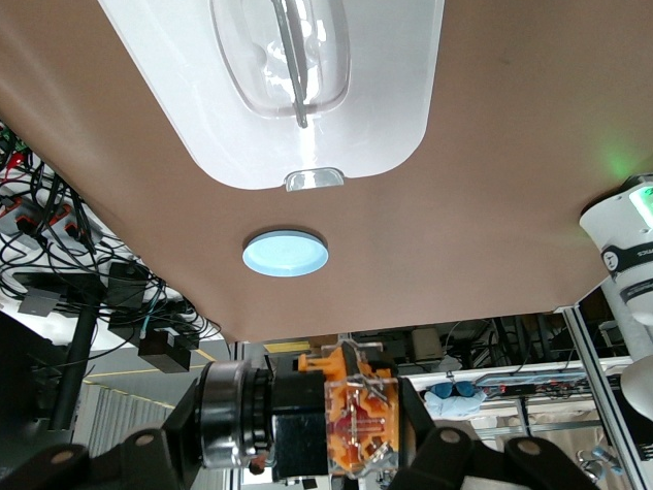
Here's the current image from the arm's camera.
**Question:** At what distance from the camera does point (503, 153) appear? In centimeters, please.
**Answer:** roughly 64.8 centimeters

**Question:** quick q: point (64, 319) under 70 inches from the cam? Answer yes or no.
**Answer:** yes

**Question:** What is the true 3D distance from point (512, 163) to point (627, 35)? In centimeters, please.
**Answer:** roughly 23.1 centimeters

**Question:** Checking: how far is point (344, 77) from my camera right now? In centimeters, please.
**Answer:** roughly 33.6 centimeters

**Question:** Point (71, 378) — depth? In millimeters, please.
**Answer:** roughly 947 millimeters

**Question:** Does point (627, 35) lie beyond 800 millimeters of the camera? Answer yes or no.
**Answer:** no

